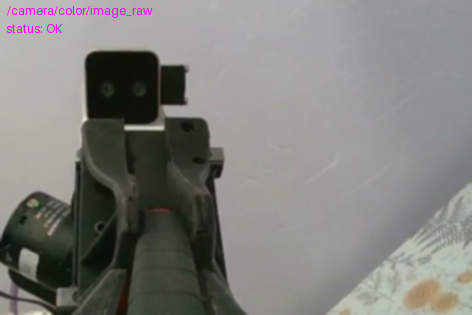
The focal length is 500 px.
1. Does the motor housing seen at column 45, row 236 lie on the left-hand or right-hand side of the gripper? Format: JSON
{"value": "left"}
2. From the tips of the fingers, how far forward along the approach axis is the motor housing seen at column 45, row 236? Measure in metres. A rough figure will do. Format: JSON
{"value_m": 0.11}
